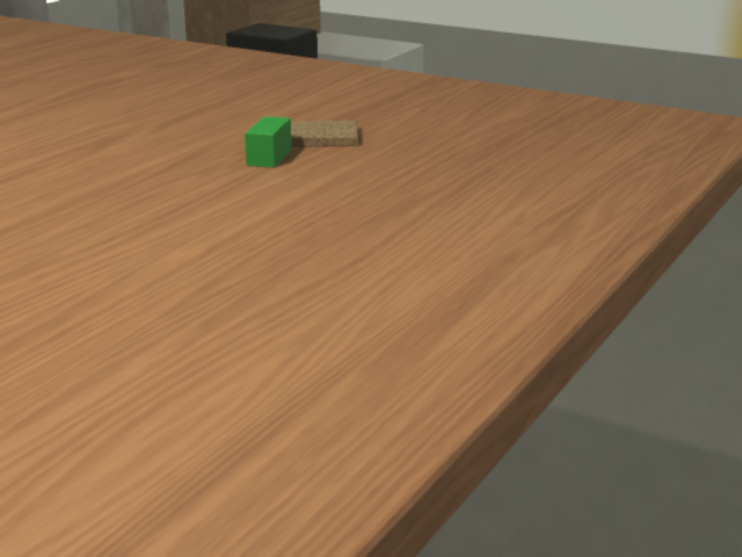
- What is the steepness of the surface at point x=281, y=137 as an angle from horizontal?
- approx. 89 degrees
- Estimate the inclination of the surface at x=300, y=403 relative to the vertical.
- approx. 90 degrees
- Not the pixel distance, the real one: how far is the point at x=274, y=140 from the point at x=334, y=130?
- approx. 3 inches
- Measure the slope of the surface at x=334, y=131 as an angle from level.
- approx. 1 degree
